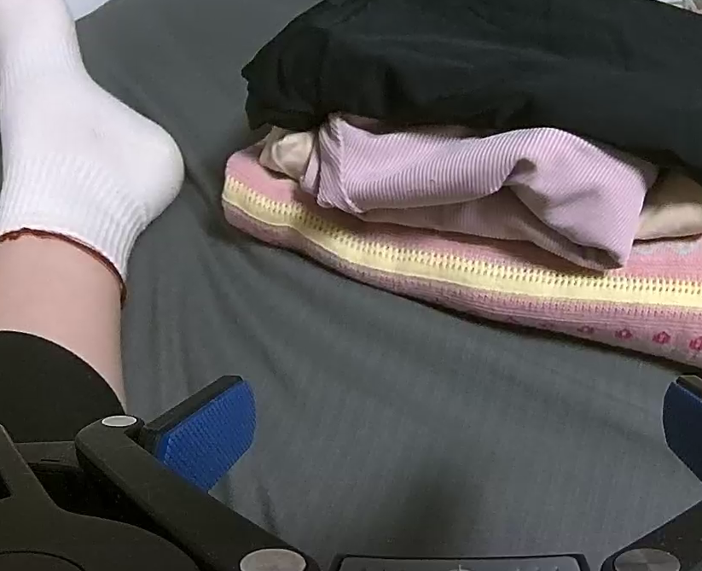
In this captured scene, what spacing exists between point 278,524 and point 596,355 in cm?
15.3

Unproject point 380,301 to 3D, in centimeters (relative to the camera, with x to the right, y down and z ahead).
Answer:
(1.4, 0.7, 29.2)

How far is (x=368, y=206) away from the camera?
0.262m

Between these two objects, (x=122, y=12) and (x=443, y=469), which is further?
(x=122, y=12)

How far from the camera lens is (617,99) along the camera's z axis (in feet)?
0.731

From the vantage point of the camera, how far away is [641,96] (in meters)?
0.224

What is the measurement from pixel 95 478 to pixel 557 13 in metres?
0.275

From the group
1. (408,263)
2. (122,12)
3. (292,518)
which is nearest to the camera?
(292,518)

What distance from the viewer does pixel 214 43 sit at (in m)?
0.456

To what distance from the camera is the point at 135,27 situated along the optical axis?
0.485 m

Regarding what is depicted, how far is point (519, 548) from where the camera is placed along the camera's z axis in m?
0.217

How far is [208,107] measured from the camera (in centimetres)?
40.1

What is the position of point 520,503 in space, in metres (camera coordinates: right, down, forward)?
(0.062, 0.084, 0.228)

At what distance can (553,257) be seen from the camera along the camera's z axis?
0.850 ft

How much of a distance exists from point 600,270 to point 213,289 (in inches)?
7.07

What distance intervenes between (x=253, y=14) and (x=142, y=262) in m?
0.262

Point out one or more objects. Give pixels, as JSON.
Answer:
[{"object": "white sock", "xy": [60, 131]}]

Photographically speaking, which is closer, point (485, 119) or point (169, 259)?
point (485, 119)
